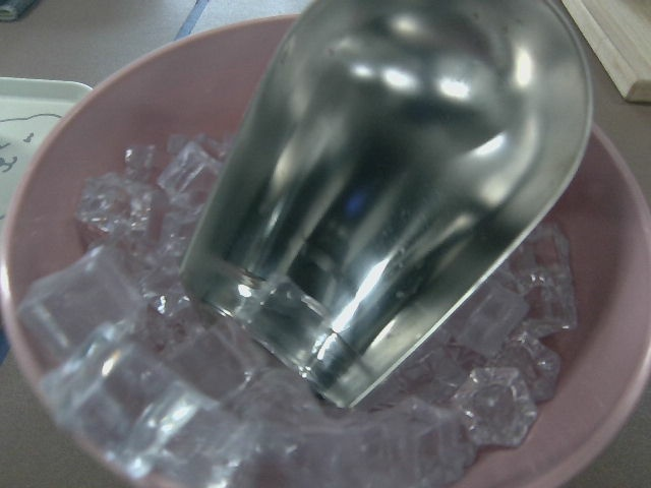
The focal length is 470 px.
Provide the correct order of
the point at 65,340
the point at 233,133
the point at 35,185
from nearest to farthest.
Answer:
1. the point at 65,340
2. the point at 35,185
3. the point at 233,133

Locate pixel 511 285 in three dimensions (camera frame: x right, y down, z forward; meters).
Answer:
(0.069, 0.014, 0.176)

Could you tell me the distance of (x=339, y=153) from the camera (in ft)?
0.53

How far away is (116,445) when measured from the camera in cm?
11.2

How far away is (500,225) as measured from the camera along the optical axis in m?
0.15

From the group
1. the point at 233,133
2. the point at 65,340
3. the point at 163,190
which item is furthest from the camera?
the point at 233,133

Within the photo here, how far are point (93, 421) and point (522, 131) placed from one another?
0.14 m

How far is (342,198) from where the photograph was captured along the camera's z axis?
0.16 m

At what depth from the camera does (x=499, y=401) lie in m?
0.15

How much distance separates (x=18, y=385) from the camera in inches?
8.25

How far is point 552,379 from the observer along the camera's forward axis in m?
0.16

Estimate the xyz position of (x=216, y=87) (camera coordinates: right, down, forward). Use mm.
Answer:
(-50, -72, 216)

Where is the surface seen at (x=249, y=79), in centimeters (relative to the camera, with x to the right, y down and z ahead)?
(-3.6, -7.8, 22.1)

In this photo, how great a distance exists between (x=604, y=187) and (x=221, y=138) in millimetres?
163

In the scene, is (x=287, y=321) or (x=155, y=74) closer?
(x=287, y=321)

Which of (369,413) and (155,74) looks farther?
(155,74)

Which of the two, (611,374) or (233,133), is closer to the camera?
(611,374)

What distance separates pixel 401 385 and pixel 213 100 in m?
0.15

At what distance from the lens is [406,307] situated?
0.17 m

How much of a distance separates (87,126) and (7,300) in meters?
0.08

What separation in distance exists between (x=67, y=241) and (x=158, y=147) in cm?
6.0

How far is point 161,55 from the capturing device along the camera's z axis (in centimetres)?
19.7

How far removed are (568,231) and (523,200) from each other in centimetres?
4.9
